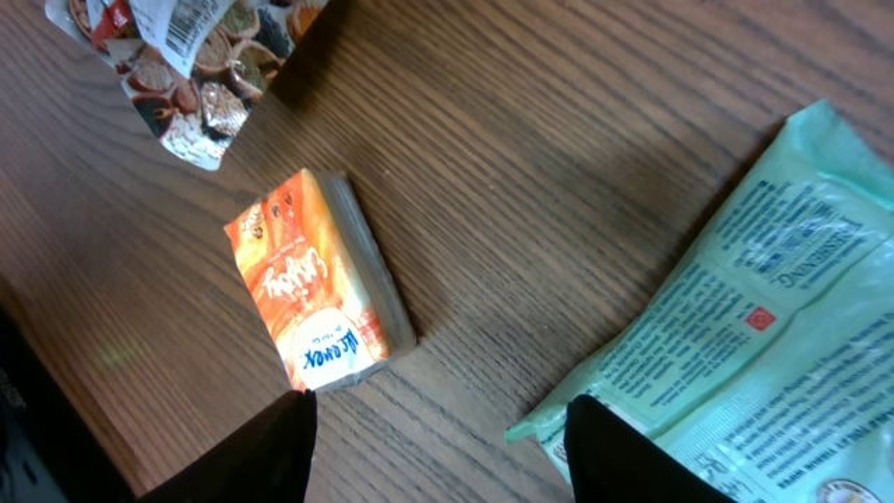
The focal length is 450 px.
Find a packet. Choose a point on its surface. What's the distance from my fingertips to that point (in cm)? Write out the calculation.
Where the fingertips would meet: pixel (442, 416), depth ≈ 9.5 cm
Packet: pixel (309, 259), depth ≈ 16.4 cm
Ahead = object depth - fingertip depth = 16.4 - 9.5 = 6.9 cm
Right of the fingertips ≈ -4.8 cm
Down from the fingertips ≈ -3.1 cm
Distance = √(ahead² + right² + down²) = √(6.9² + (-4.8)² + (-3.1)²) = 9.0 cm
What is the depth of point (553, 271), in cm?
15.5
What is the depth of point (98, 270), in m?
0.263
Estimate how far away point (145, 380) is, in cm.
25.3
